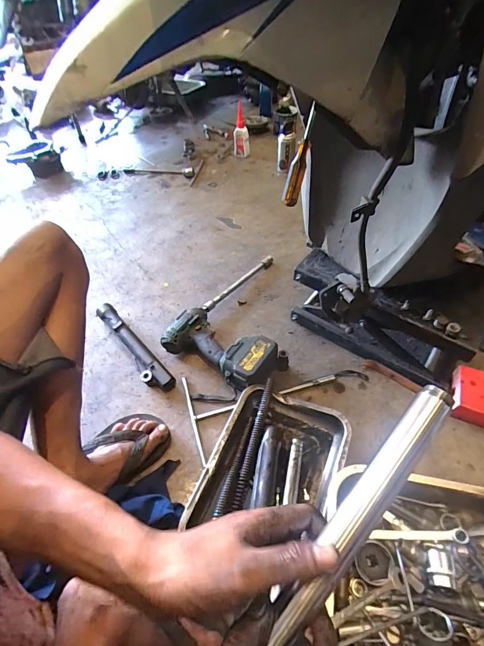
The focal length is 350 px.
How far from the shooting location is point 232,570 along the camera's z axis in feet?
0.718

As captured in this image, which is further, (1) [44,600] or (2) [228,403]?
(2) [228,403]

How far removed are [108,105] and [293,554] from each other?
2237 millimetres

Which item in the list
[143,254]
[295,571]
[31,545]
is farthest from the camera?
[143,254]

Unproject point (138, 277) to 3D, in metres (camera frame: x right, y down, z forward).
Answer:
(-0.301, -0.131, 1.020)

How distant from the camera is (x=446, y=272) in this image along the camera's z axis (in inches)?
23.33

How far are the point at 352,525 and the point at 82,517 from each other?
0.198m

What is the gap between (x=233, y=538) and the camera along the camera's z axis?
0.778 feet

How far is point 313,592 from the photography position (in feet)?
0.773

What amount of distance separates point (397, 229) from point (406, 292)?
120 millimetres

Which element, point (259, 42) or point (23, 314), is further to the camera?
point (23, 314)

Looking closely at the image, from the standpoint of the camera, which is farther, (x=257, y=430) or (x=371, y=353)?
(x=371, y=353)

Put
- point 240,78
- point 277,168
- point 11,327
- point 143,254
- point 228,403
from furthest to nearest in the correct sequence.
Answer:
point 240,78 → point 277,168 → point 143,254 → point 228,403 → point 11,327

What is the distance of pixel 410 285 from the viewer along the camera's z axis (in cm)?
62.4

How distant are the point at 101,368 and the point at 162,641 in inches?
20.78

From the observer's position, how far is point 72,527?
259 millimetres

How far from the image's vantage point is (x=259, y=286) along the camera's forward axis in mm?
958

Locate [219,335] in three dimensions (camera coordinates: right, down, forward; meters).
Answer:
(-0.055, 0.030, 0.851)

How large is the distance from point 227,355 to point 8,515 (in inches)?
19.17

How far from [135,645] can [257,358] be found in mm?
462

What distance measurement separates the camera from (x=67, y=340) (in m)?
0.543

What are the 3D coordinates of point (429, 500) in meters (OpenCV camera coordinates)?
(0.313, 0.296, 0.586)

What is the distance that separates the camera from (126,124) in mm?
1678
